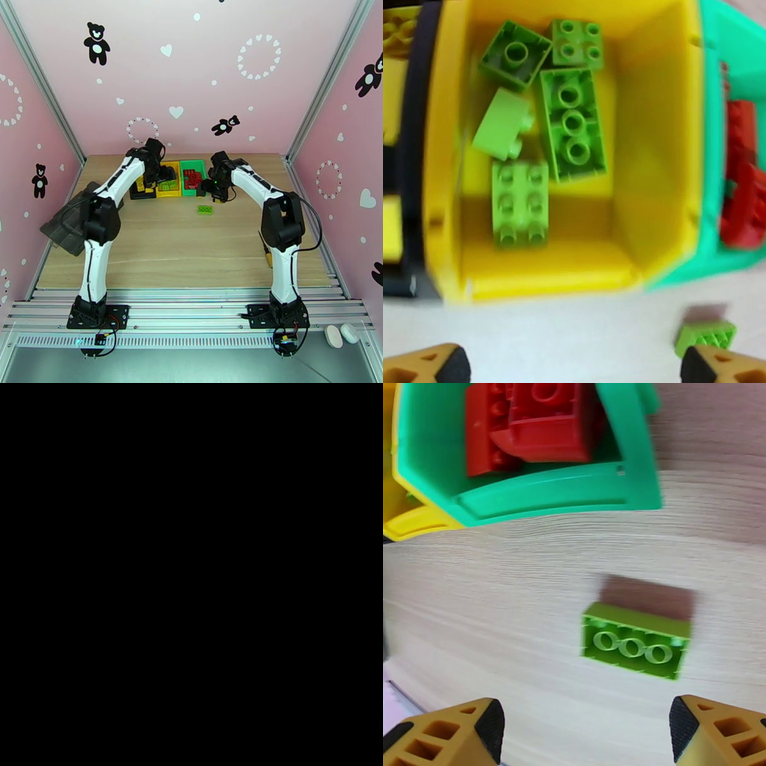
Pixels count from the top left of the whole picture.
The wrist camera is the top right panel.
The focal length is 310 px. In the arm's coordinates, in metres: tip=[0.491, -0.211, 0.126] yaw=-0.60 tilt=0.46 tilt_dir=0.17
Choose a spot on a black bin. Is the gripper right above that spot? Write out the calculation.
Black bin: at (414, 129)
Going straight down, the gripper lands at: (531, 285)
Error right in the picture ~ -0.050 m
Error up in the picture ~ 0.075 m
Picture right, in the arm's axes = (cos(yaw), sin(yaw)) = (cos(-0.60), sin(-0.60)) = (0.825, -0.565)
Picture up, in the arm's axes = (-sin(yaw), cos(yaw)) = (0.565, 0.825)
Move = error right * picture right + error up * picture up = -0.050 * (0.825, -0.565) + 0.075 * (0.565, 0.825) = (0.001, 0.090) m
Goal = tip + move = (0.491, -0.211) + (0.001, 0.090) = (0.492, -0.121) m
Distance to move = sqrt(0.001**2 + 0.090**2) = 0.090 m
Lined up (within 0.02 m)? 0.090 >= 0.02, so no
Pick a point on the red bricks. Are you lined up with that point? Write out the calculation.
Red bricks: at (750, 203)
Going straight down, the gripper lands at: (531, 285)
Error right in the picture ~ 0.145 m
Error up in the picture ~ 0.040 m
Picture right, in the arm's axes = (cos(yaw), sin(yaw)) = (cos(-0.60), sin(-0.60)) = (0.825, -0.565)
Picture up, in the arm's axes = (-sin(yaw), cos(yaw)) = (0.565, 0.825)
Move = error right * picture right + error up * picture up = 0.145 * (0.825, -0.565) + 0.040 * (0.565, 0.825) = (0.142, -0.049) m
Goal = tip + move = (0.491, -0.211) + (0.142, -0.049) = (0.633, -0.260) m
Distance to move = sqrt(0.142**2 + (-0.049)**2) = 0.150 m
Lined up (within 0.02 m)? 0.150 >= 0.02, so no
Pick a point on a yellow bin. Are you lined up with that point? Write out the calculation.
Yellow bin: at (658, 152)
Going straight down, the gripper lands at: (531, 285)
Error right in the picture ~ 0.066 m
Error up in the picture ~ 0.068 m
Picture right, in the arm's axes = (cos(yaw), sin(yaw)) = (cos(-0.60), sin(-0.60)) = (0.825, -0.565)
Picture up, in the arm's axes = (-sin(yaw), cos(yaw)) = (0.565, 0.825)
Move = error right * picture right + error up * picture up = 0.066 * (0.825, -0.565) + 0.068 * (0.565, 0.825) = (0.093, 0.019) m
Goal = tip + move = (0.491, -0.211) + (0.093, 0.019) = (0.584, -0.192) m
Distance to move = sqrt(0.093**2 + 0.019**2) = 0.095 m
Lined up (within 0.02 m)? 0.095 >= 0.02, so no
